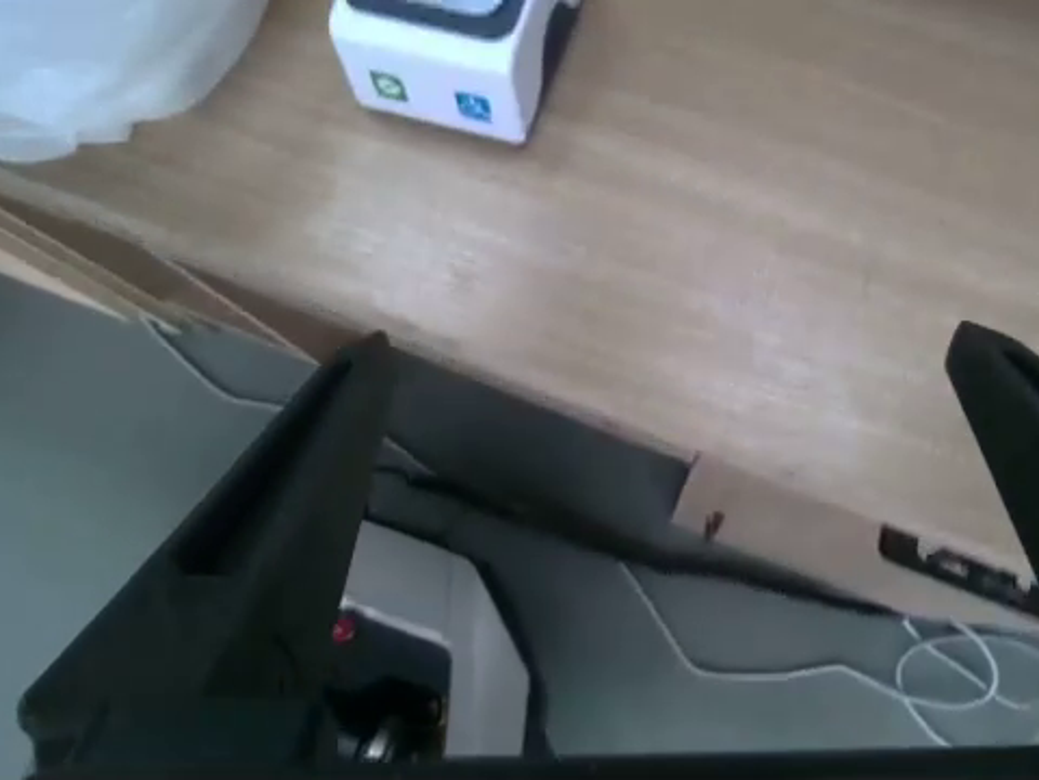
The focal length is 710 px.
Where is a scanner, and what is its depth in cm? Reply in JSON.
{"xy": [449, 53], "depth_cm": 31.5}
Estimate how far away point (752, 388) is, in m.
0.328
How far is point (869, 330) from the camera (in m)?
0.334
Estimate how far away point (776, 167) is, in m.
0.358
